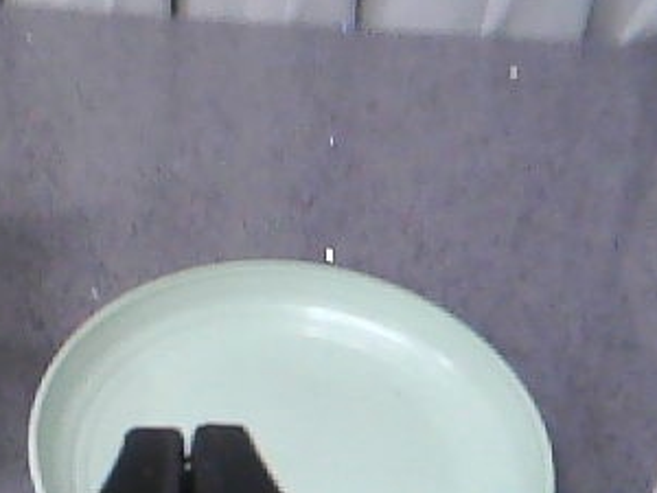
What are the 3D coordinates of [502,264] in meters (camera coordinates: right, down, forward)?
(0.085, 0.009, 0.558)

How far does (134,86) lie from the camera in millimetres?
665

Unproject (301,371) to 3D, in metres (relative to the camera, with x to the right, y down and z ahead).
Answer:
(-0.012, 0.053, 0.467)

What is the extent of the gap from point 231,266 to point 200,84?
0.216 m

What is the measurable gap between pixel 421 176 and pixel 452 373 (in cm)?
17.7

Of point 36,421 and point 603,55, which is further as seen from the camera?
point 603,55

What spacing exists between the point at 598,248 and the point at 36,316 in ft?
0.932

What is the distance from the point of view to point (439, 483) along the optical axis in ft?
1.404

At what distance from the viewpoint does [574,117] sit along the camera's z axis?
68.1cm

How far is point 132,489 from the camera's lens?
0.099 metres

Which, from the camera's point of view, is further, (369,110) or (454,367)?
(369,110)

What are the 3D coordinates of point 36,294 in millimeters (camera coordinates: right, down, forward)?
(-137, 23, 501)

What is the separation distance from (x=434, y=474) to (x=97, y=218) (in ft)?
0.736

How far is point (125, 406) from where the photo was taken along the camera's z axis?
438mm

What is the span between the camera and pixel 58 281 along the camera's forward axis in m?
0.511

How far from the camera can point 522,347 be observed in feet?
1.678

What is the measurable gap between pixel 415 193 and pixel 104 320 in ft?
0.693

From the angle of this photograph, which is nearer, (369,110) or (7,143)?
(7,143)

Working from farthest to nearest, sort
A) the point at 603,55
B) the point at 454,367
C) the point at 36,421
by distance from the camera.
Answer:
1. the point at 603,55
2. the point at 454,367
3. the point at 36,421

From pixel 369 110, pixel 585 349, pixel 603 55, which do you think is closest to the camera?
pixel 585 349

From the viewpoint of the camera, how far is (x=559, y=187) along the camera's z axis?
0.617 m

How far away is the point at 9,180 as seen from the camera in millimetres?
571

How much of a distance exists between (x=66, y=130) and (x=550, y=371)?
0.979 feet
